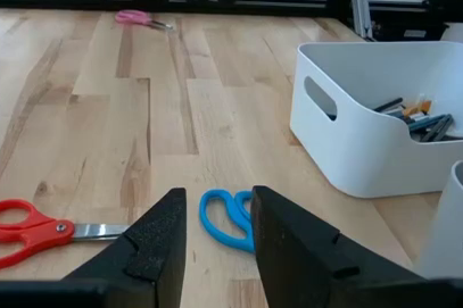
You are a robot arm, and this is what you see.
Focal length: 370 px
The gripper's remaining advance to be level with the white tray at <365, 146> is 150 mm.
